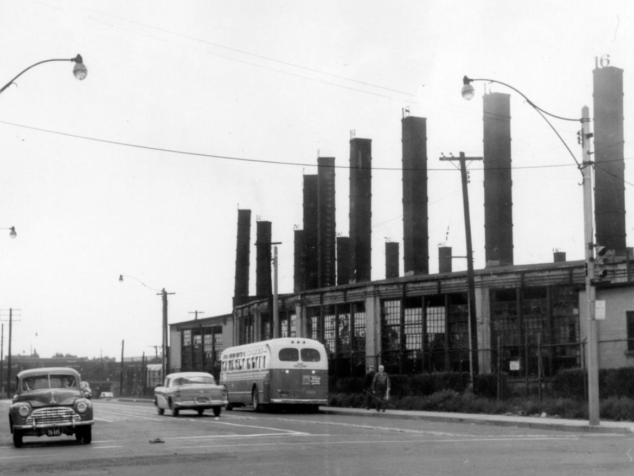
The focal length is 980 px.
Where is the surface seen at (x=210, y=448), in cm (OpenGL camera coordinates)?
(-216, -426, -1978)

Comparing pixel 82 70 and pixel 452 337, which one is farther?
pixel 452 337

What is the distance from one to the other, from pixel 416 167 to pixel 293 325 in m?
13.4

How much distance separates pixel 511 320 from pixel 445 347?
14.4ft

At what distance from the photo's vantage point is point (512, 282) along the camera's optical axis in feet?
159

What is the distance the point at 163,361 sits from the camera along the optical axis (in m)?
75.6

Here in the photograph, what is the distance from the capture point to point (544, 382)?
142ft

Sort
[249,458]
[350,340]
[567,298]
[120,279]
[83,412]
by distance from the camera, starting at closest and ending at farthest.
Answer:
[249,458]
[83,412]
[567,298]
[350,340]
[120,279]

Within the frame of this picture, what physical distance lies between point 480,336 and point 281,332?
20640mm

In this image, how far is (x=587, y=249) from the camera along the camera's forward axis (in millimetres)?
26451

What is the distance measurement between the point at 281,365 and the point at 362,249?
26535 mm

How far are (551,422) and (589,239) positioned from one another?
17.7 ft

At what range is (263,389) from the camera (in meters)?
41.6

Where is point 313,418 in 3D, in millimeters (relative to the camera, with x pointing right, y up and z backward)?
(-135, -6448, -34764)

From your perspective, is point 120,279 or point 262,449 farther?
point 120,279

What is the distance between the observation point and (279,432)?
24701mm

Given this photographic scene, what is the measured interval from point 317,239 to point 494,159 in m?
18.2

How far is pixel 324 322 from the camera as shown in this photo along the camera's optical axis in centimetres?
6038

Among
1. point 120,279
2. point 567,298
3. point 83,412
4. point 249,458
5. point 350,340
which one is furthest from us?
point 120,279

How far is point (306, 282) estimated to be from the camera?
73.3m

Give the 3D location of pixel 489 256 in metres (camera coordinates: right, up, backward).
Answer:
(10.16, -1.12, -57.18)

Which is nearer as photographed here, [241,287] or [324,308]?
[324,308]

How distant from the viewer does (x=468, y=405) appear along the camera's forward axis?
3598 cm
